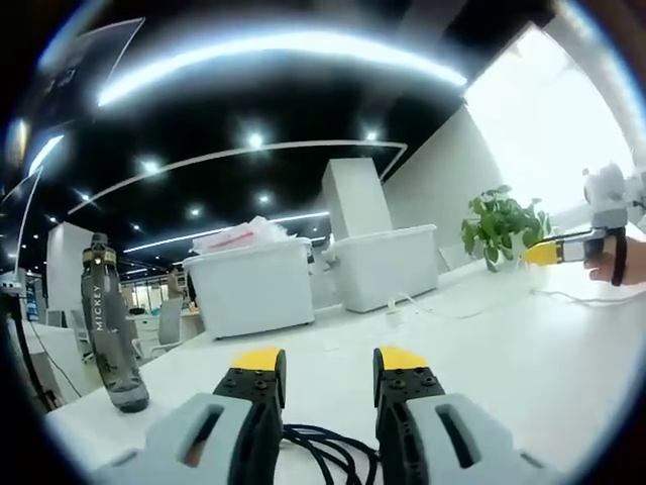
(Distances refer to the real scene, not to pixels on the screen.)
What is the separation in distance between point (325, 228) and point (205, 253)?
194.25 inches

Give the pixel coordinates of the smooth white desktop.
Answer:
(526,375)

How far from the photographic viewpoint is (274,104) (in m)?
2.09

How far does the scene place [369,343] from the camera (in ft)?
1.21

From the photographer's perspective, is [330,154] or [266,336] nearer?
[266,336]

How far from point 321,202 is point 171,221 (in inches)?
142.27

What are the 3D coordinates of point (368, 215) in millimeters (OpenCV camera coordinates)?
(563, -445, 3072)

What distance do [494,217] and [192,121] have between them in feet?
9.93

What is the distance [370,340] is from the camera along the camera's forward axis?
38.3 centimetres

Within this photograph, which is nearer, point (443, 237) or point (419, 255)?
point (419, 255)

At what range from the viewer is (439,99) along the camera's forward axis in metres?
2.15

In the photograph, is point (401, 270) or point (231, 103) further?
point (231, 103)

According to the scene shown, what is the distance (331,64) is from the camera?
5.414 feet

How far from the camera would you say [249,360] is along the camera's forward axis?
8.6 centimetres

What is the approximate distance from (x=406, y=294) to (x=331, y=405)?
57.4cm

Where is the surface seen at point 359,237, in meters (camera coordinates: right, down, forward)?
(0.091, -0.025, 0.655)

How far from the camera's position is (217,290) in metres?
0.58

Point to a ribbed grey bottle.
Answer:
[109, 328]

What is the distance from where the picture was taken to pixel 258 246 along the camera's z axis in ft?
2.02
